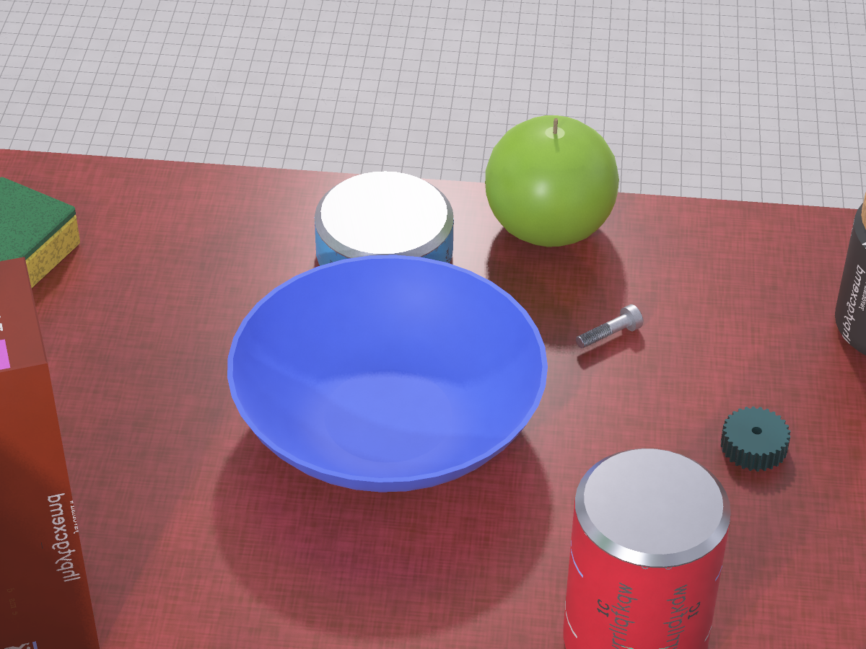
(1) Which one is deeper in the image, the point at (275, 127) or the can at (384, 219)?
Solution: point at (275, 127)
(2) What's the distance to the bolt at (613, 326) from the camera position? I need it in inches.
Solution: 45.4
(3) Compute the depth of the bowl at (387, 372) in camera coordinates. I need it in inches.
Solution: 44.7
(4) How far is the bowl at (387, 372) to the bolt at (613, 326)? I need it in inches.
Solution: 5.4
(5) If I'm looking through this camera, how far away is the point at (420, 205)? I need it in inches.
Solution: 47.0
